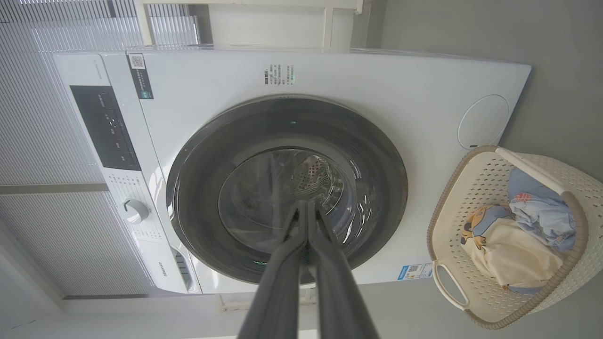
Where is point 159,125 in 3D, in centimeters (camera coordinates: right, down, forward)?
(-24.2, -10.8, 39.6)

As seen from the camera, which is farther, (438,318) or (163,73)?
(438,318)

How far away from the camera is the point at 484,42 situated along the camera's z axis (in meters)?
0.516

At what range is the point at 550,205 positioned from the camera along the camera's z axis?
319 millimetres

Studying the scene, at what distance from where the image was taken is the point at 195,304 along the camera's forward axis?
1.997 meters

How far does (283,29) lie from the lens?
112.4cm

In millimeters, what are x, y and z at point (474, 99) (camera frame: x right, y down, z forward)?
(322, -166, 420)

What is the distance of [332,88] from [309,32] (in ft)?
3.175

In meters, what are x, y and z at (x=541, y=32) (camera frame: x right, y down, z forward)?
(0.441, -0.286, 0.394)

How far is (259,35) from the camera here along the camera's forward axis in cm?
112.9

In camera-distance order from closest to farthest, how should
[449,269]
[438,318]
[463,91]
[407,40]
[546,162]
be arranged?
[546,162] < [463,91] < [449,269] < [438,318] < [407,40]

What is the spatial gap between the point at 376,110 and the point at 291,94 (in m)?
0.154

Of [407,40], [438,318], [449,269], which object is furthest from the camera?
[407,40]

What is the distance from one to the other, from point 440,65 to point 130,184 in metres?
0.613

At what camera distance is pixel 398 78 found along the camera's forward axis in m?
0.389

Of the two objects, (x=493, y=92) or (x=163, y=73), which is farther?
(x=493, y=92)

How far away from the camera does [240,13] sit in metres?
1.073

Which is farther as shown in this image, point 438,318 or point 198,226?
point 438,318

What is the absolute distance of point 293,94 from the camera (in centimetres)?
38.7

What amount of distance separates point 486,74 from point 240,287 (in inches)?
28.59

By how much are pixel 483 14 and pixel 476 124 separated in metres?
0.297

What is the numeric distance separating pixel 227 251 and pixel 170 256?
0.155 metres

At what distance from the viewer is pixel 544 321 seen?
0.407 metres
